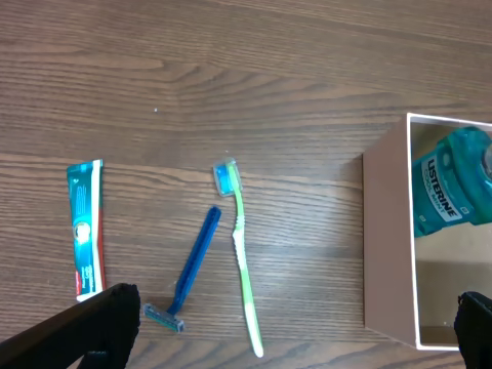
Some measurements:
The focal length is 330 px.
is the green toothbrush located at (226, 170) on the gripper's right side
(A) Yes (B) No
B
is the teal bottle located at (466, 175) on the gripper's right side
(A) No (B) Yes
B
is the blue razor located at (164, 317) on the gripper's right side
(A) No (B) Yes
A
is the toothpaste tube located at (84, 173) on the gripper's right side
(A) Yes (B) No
B
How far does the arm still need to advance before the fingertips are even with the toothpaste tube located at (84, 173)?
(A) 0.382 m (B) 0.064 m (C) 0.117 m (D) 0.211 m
D
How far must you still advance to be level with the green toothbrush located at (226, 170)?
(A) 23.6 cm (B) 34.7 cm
A
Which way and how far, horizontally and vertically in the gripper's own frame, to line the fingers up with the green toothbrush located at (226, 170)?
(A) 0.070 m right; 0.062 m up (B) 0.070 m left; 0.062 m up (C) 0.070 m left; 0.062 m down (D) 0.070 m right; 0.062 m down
C
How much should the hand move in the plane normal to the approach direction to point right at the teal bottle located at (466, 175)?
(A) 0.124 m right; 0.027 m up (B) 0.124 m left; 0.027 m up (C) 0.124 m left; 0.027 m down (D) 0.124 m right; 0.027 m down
D
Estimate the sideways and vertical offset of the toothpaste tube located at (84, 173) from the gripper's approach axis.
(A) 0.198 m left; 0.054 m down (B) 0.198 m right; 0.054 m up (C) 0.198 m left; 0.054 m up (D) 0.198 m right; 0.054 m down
A
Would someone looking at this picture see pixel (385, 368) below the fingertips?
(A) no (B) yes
B
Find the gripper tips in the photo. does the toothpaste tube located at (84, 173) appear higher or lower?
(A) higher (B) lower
A
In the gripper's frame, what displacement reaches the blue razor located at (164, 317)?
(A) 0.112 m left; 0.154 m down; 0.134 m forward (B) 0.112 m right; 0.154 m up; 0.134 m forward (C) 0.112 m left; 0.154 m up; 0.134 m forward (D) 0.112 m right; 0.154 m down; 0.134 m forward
A
